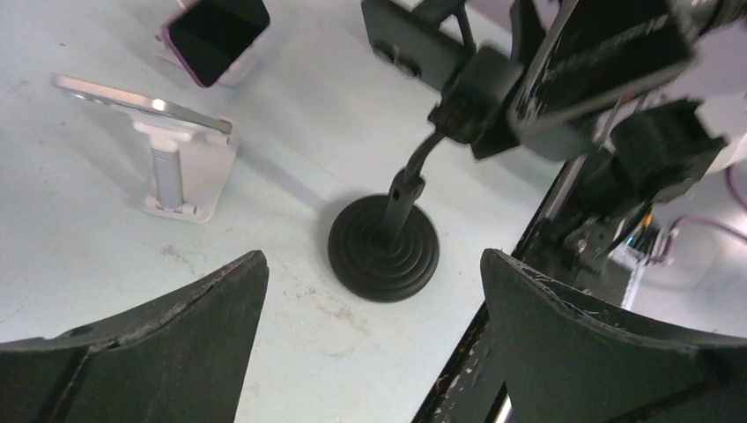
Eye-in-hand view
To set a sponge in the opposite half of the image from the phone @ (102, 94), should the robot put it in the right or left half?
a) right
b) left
a

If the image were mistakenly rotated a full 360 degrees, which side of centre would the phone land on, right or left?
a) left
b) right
a

